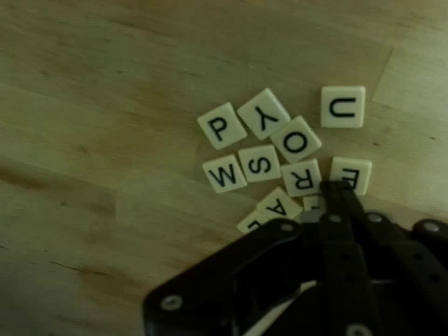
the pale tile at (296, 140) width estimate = 18 mm
